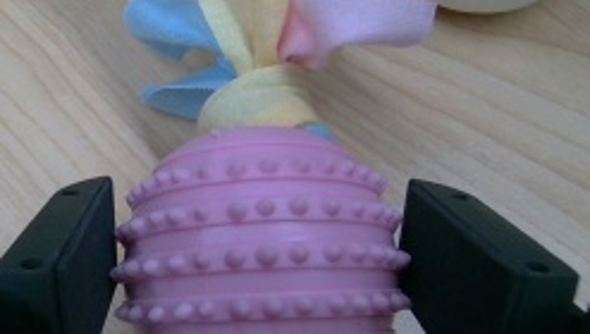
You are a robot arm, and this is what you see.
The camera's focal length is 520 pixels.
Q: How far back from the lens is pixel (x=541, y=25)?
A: About 17.6 centimeters.
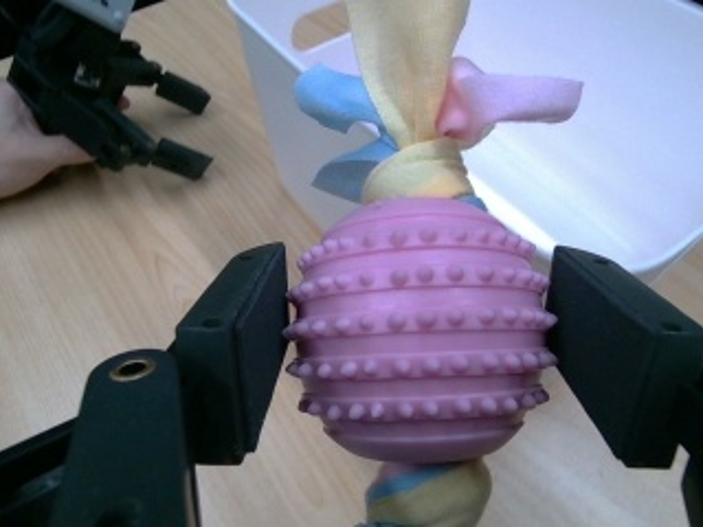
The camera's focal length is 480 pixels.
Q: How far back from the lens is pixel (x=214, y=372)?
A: About 7.1 centimeters.
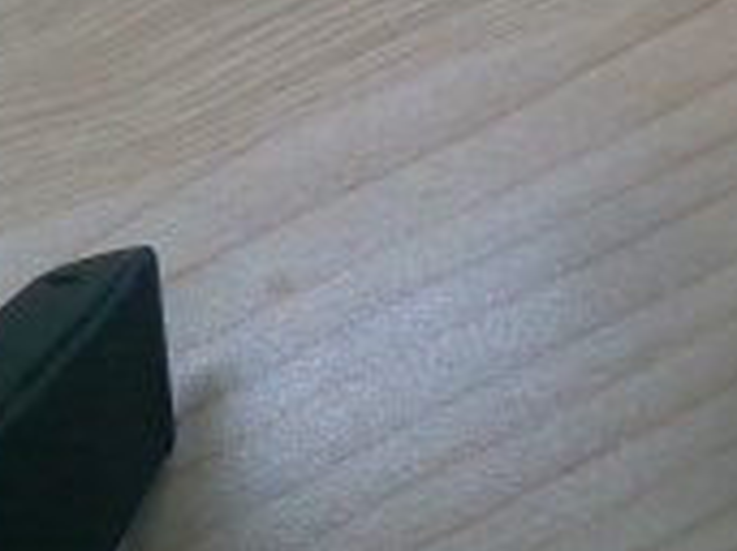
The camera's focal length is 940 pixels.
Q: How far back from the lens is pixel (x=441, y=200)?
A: About 11.7 centimeters.
